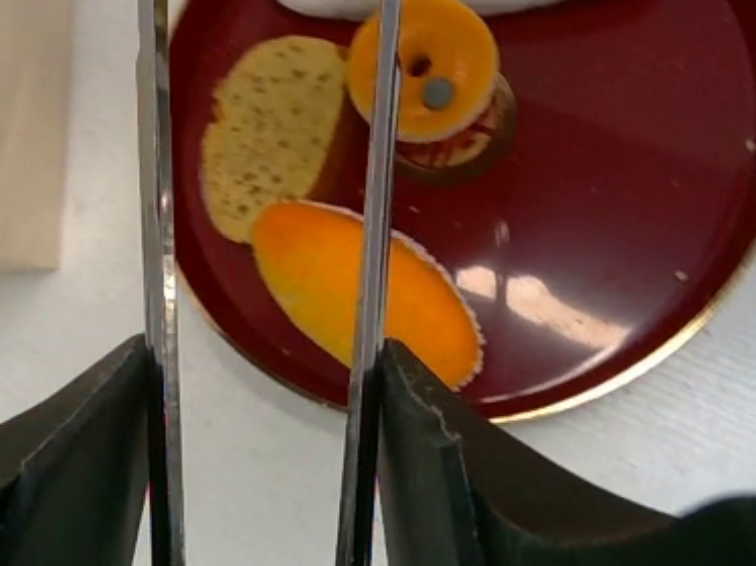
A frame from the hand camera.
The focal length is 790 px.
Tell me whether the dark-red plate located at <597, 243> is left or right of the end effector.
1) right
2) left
1) right

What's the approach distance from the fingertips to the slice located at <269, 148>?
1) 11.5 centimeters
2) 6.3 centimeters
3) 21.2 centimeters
3) 21.2 centimeters

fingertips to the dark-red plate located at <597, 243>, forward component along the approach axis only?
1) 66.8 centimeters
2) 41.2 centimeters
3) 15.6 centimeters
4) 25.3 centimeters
3) 15.6 centimeters

